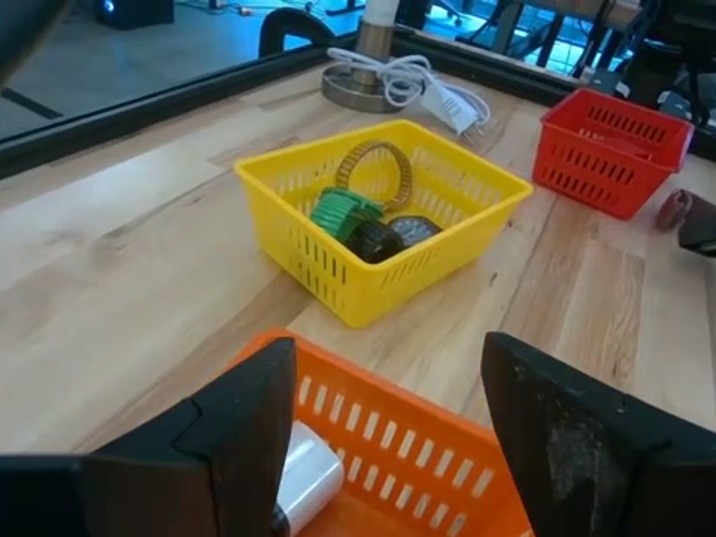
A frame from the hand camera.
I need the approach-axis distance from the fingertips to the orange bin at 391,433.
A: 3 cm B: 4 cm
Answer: B: 4 cm
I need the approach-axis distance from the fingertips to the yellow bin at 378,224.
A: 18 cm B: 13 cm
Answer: A: 18 cm
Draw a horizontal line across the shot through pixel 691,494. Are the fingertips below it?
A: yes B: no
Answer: B: no
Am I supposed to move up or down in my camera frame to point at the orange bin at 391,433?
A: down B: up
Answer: A: down
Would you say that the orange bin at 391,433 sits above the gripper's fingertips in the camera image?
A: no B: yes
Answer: A: no
